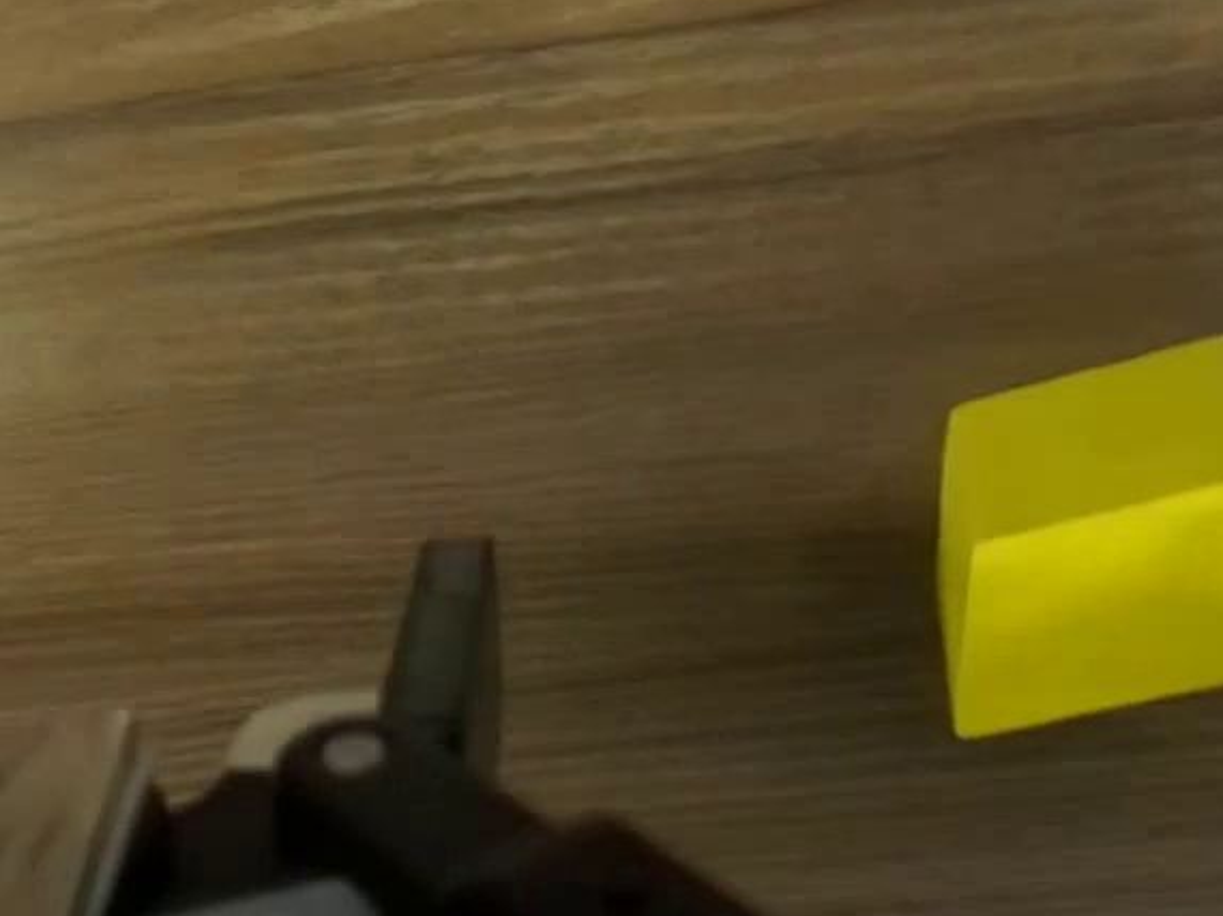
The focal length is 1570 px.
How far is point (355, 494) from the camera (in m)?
0.268
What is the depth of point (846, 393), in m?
0.250
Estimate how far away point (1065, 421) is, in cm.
24.2
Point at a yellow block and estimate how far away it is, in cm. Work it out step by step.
Pixel: (1123, 507)
Edges: (1084, 373), (1153, 698)
Size in pixels = sqrt((1153 - 1084)**2 + (698 - 373)**2) = 332 px
Physical size ~ 5.2 cm
Distance from the camera = focal length * physical size / size in pixels = 1570 * 5.2 / 332 = 24.6 cm
